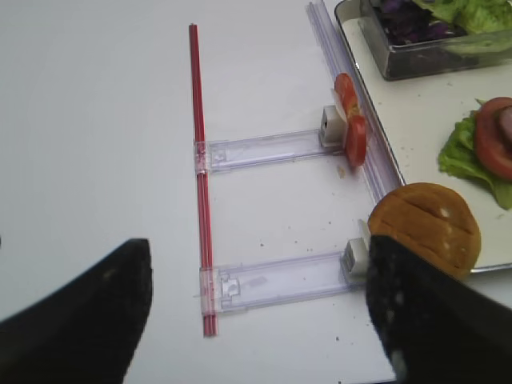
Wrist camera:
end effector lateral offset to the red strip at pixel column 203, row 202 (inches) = left: 2.0
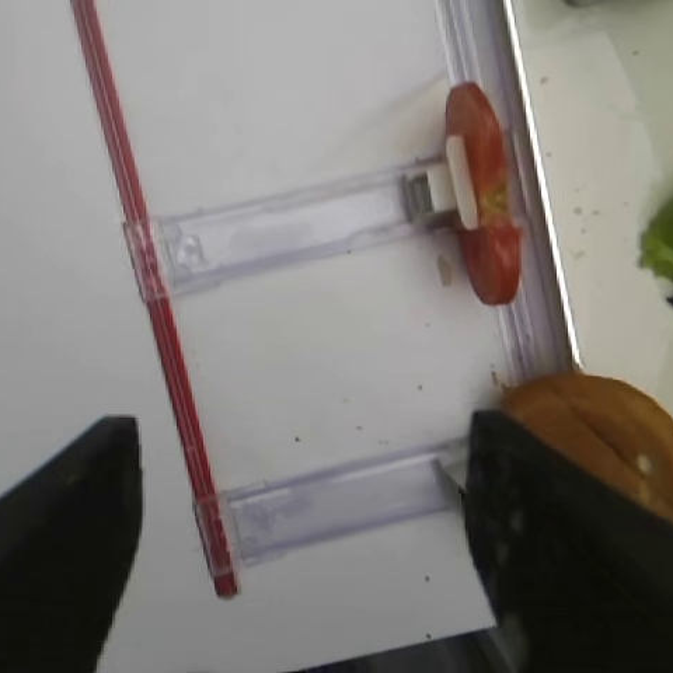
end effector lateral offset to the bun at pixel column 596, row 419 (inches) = right: 4.8
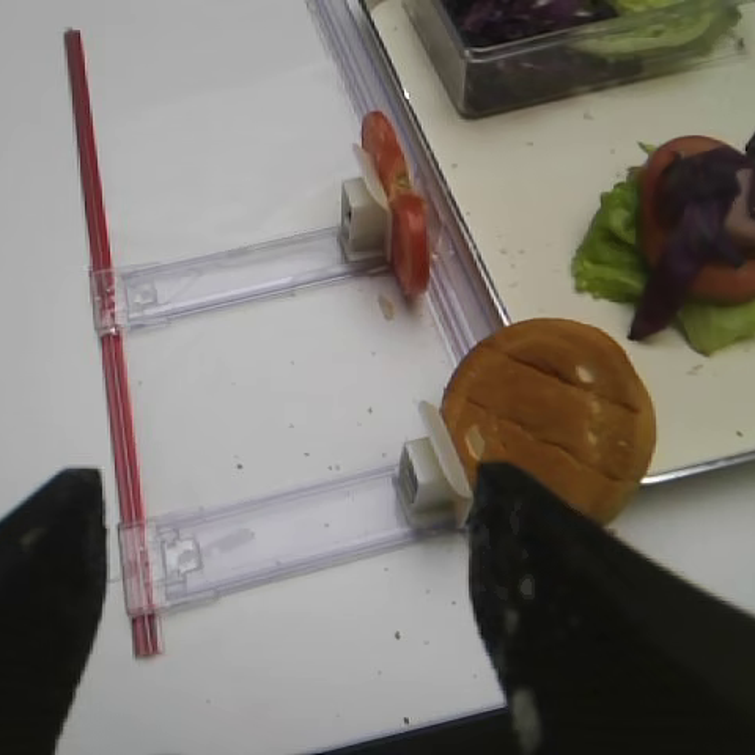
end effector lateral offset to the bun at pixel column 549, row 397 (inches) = right: 4.0
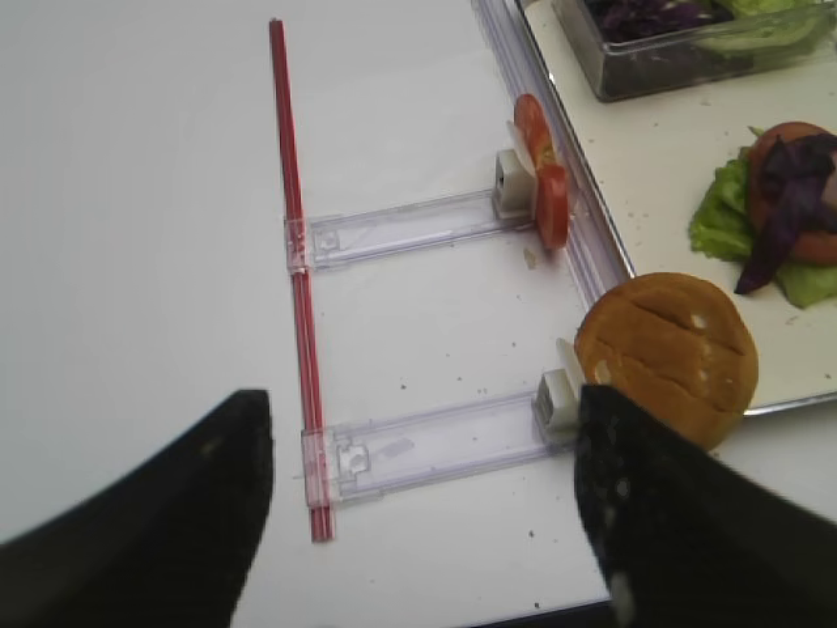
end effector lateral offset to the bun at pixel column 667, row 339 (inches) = right: 4.4
